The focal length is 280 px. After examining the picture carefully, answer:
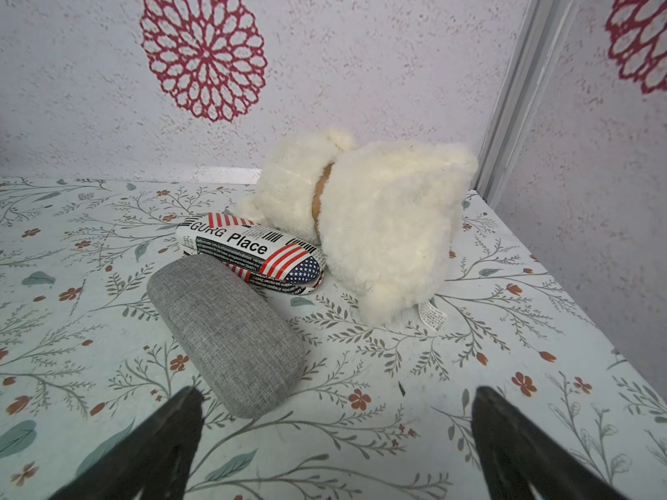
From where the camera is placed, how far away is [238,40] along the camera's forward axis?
392 millimetres

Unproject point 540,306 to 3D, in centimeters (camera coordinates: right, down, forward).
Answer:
(20.5, 5.2, 27.5)

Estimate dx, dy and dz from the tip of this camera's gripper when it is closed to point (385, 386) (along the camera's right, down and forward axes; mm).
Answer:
(37, 45, 113)

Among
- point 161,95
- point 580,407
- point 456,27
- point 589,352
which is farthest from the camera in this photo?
point 161,95

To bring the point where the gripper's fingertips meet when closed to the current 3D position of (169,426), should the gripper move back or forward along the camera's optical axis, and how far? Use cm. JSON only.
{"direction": "back", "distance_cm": 1.9}

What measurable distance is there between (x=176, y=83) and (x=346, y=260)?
0.390m

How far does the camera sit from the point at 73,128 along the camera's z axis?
1.467ft

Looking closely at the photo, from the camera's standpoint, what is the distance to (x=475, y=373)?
0.219 meters

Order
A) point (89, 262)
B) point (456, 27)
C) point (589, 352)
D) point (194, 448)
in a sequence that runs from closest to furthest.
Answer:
1. point (194, 448)
2. point (589, 352)
3. point (89, 262)
4. point (456, 27)

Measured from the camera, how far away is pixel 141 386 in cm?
20.3

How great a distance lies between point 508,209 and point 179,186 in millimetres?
537

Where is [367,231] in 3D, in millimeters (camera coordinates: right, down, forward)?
(28, -15, 230)

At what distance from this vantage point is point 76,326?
240 millimetres

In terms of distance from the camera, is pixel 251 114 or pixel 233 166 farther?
pixel 233 166

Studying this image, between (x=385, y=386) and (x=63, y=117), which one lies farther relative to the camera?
(x=63, y=117)

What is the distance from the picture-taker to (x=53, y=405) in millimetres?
192

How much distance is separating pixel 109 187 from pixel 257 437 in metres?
0.431

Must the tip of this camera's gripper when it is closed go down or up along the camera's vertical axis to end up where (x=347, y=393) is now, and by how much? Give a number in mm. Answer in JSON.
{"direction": "down", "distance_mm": 48}

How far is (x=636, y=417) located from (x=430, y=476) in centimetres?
16.1

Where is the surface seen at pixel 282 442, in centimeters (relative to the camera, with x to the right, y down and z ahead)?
(-3.2, 11.4, 18.0)

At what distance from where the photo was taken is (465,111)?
0.452m

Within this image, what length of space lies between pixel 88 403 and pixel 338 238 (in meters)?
0.208

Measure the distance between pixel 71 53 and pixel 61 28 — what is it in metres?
0.027

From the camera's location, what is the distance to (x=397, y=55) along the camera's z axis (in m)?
0.406

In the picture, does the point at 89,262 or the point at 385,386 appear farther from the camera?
the point at 89,262

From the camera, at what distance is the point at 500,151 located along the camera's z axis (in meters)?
0.456

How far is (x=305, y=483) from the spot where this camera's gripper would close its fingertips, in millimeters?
104
